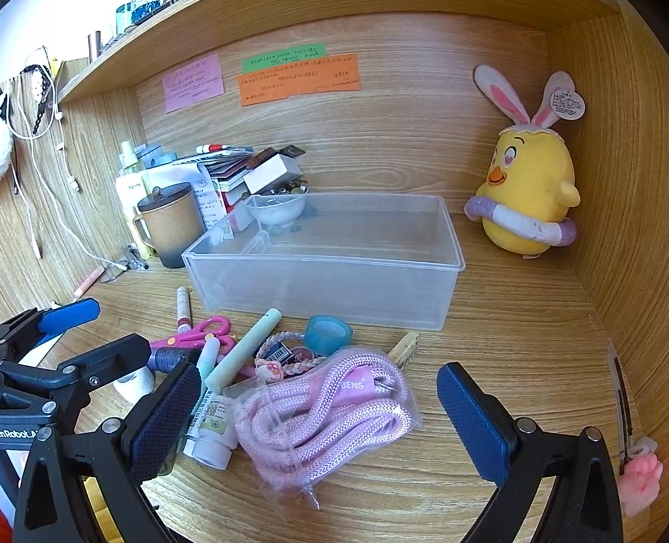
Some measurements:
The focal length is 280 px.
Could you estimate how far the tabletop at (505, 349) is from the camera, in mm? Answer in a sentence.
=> The distance from the camera to the tabletop at (505, 349) is 213 millimeters.
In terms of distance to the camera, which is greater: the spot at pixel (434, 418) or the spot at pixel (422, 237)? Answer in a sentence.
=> Checking the spot at pixel (434, 418) against the spot at pixel (422, 237), the farther from the camera turns out to be the spot at pixel (422, 237).
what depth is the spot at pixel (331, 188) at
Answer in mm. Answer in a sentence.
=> Measured from the camera, the spot at pixel (331, 188) is 477 millimeters away.
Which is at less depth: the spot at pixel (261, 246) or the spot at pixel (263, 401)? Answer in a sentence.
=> Checking the spot at pixel (261, 246) against the spot at pixel (263, 401), the one with less depth is the spot at pixel (263, 401).
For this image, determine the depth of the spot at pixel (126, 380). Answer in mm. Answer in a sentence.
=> Judging by eye, the spot at pixel (126, 380) is 189 millimeters from the camera.
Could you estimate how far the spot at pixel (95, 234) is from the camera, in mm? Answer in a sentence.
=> The spot at pixel (95, 234) lies at roughly 386 millimeters from the camera.
